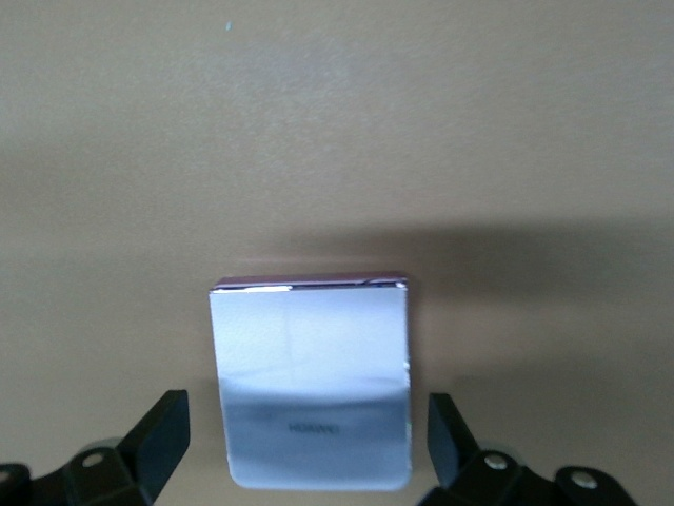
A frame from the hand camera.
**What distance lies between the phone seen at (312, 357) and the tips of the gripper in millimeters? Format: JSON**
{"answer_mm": 28}

